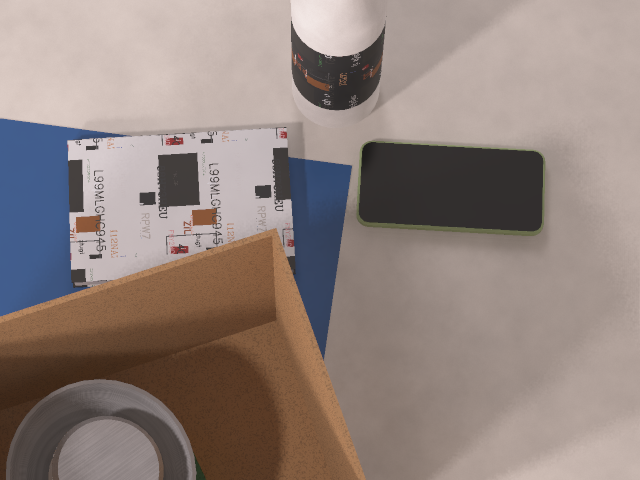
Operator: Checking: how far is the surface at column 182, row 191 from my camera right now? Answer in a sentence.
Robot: The camera is 1.63 meters from the surface at column 182, row 191.
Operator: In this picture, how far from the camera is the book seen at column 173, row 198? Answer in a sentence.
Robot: It's about 1.63 meters away.
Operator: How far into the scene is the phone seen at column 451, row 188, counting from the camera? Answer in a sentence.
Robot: It's about 1.64 meters away.
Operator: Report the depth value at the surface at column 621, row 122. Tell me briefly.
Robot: 1.67 meters from the camera.
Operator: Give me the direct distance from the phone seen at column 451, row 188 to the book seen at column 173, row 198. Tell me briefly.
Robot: About 0.24 meters apart.
